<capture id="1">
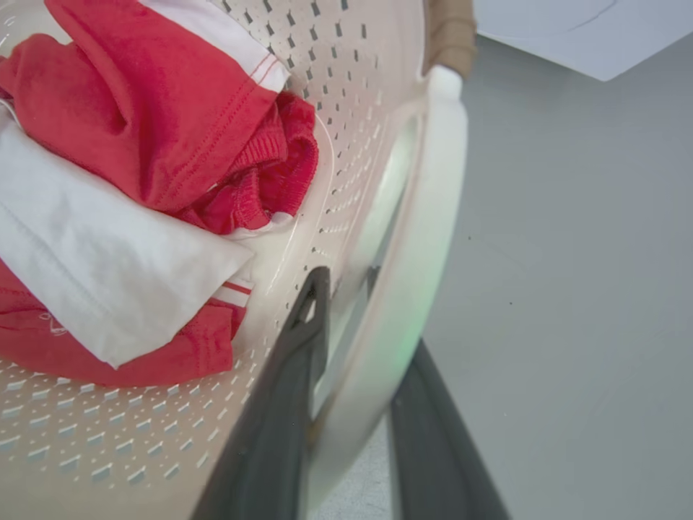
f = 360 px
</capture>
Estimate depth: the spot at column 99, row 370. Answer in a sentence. The image puts the spot at column 99, row 370 at a depth of 17.7 centimetres.
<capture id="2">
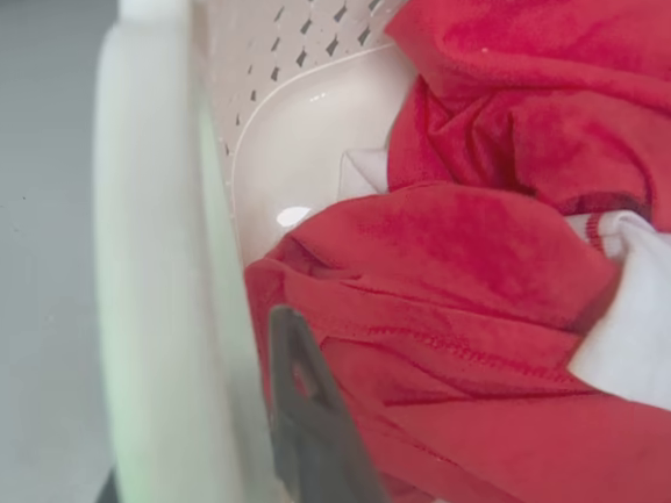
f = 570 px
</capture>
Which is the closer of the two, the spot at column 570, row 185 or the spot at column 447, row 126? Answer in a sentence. In this photo, of the spot at column 570, row 185 and the spot at column 447, row 126, the one closer to the camera is the spot at column 570, row 185.
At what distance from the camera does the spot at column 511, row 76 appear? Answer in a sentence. The range from the camera to the spot at column 511, row 76 is 21.0 centimetres.
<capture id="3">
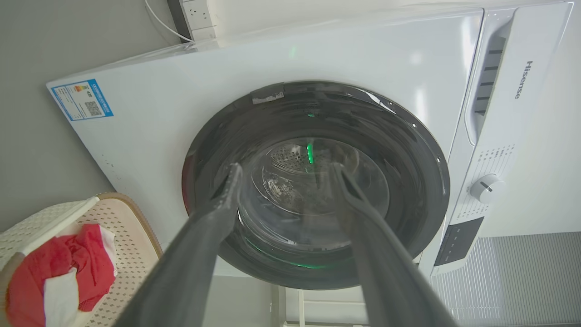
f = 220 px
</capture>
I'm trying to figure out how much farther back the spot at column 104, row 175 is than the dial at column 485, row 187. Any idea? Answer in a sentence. The additional distance from the camera to the spot at column 104, row 175, beyond the dial at column 485, row 187, is 11.7 centimetres.
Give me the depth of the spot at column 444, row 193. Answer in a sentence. Measured from the camera, the spot at column 444, row 193 is 38.6 centimetres away.
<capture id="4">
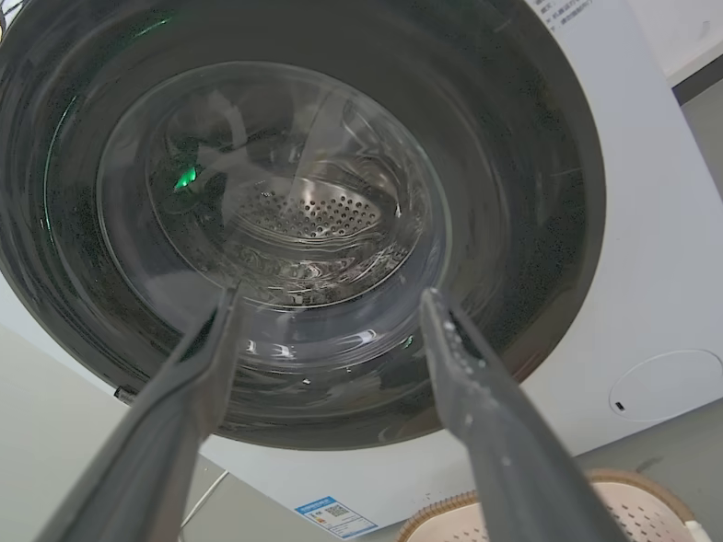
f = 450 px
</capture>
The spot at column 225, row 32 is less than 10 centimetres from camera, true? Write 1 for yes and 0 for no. 0
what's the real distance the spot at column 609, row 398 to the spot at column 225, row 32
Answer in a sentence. A string stretched from the spot at column 609, row 398 to the spot at column 225, row 32 would measure 52.2 centimetres.
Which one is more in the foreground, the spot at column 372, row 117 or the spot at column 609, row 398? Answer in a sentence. In this photo, of the spot at column 372, row 117 and the spot at column 609, row 398, the one closer to the camera is the spot at column 372, row 117.
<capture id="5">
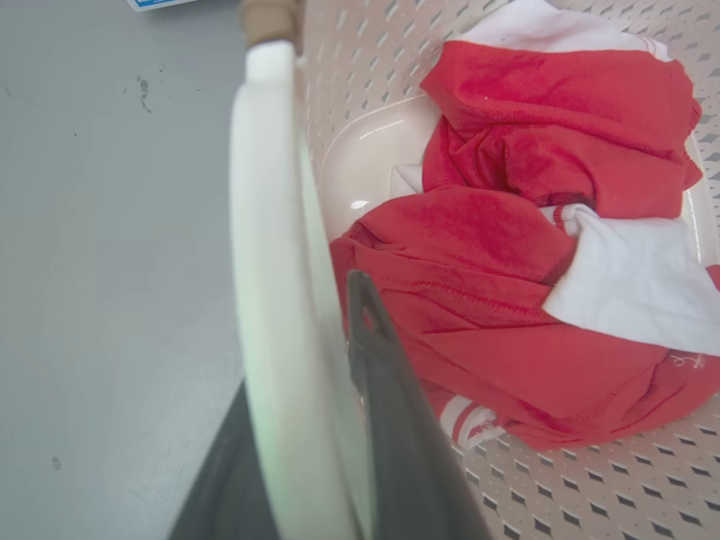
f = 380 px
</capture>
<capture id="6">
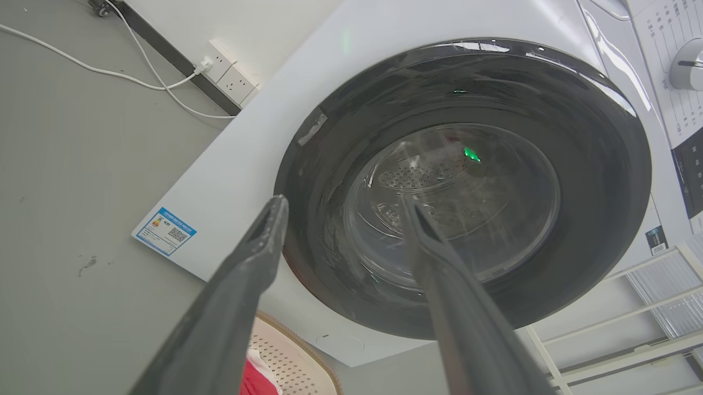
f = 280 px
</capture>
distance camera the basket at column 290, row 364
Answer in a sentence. In camera coordinates, the basket at column 290, row 364 has a depth of 56.5 centimetres.
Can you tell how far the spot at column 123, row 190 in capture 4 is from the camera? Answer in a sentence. The scene depth at the spot at column 123, row 190 in capture 4 is 37.9 centimetres.
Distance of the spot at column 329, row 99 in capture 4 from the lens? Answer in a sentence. Measured from the camera, the spot at column 329, row 99 in capture 4 is 34.4 centimetres away.
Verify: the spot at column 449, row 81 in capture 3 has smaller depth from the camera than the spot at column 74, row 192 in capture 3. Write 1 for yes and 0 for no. 1
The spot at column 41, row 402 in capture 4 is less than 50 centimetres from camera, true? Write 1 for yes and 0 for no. 0
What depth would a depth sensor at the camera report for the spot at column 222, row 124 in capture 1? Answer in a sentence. The z-distance from the camera to the spot at column 222, row 124 in capture 1 is 18.0 centimetres.
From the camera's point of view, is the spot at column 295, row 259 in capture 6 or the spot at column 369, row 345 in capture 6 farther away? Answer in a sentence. Comparing how far the spot at column 369, row 345 in capture 6 and the spot at column 295, row 259 in capture 6 are from the camera, the farther is the spot at column 369, row 345 in capture 6.
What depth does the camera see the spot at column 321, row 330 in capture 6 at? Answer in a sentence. The spot at column 321, row 330 in capture 6 is at a depth of 66.5 centimetres.
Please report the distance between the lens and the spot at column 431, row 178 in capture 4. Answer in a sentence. The spot at column 431, row 178 in capture 4 lies at roughly 36.0 centimetres from the camera.
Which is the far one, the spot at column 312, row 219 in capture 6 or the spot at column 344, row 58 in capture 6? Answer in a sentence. Between the spot at column 312, row 219 in capture 6 and the spot at column 344, row 58 in capture 6, the object deeper in the scene is the spot at column 312, row 219 in capture 6.
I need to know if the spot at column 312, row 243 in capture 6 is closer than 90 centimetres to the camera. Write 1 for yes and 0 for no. 1
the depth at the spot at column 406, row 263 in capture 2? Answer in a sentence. The spot at column 406, row 263 in capture 2 appears at a camera distance of 19.6 centimetres.
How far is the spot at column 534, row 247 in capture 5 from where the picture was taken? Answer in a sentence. The camera sees the spot at column 534, row 247 in capture 5 at a depth of 18.1 centimetres.
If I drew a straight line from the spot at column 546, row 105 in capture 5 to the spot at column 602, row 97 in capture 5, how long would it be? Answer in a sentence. As the crow flies, the spot at column 546, row 105 in capture 5 to the spot at column 602, row 97 in capture 5 is 2.5 centimetres.
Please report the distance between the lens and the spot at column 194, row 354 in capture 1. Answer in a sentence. The spot at column 194, row 354 in capture 1 lies at roughly 18.9 centimetres from the camera.
